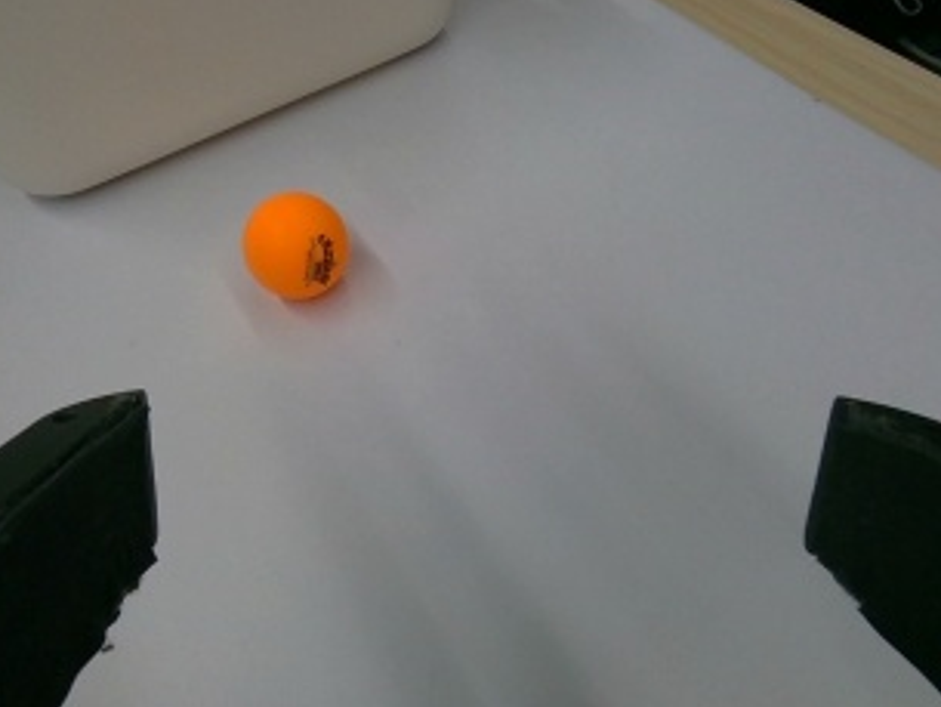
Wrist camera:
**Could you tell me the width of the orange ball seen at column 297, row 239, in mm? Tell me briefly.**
I'd put it at 37 mm.

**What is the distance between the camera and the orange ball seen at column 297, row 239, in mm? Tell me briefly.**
I'd say 242 mm.

